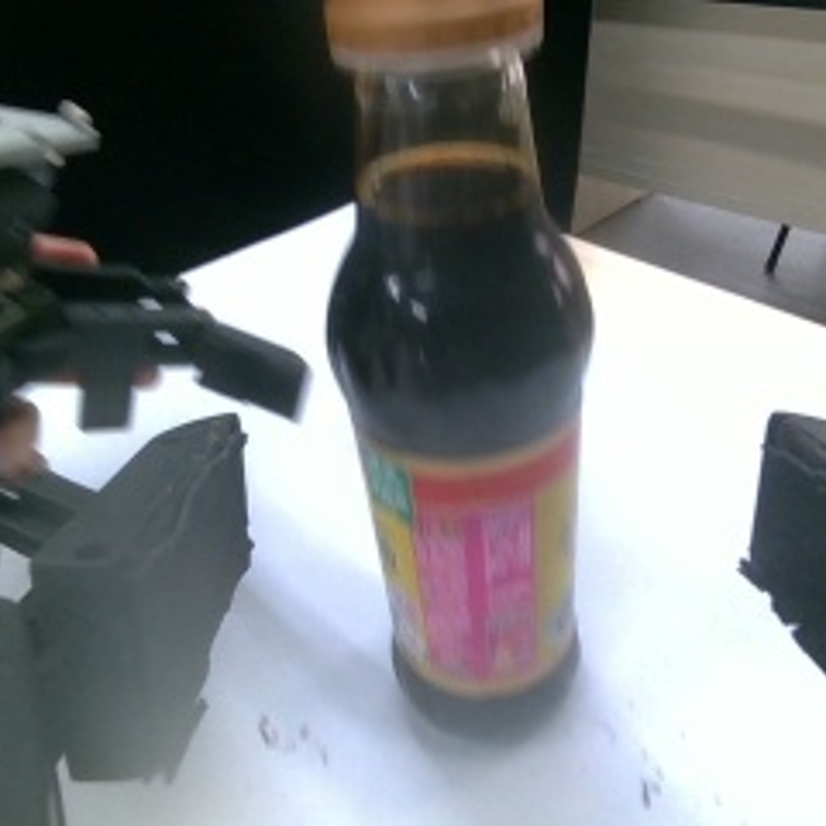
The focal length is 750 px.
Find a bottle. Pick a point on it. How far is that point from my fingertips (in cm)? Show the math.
Where the fingertips would meet: at (491, 456), depth ≈ 11.2 cm
Bottle: at (462, 428), depth ≈ 16.8 cm
Forward = object depth - fingertip depth = 16.8 - 11.2 = 5.6 cm
Right of the fingertips ≈ -0.2 cm
Down from the fingertips ≈ -0.3 cm
Total distance = sqrt(forward^2 + right^2 + down^2) = sqrt(5.6^2 + (-0.2)^2 + (-0.3)^2) = 5.6 cm
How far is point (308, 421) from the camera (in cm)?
40.8
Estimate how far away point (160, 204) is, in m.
1.00
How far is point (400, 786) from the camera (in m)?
0.25
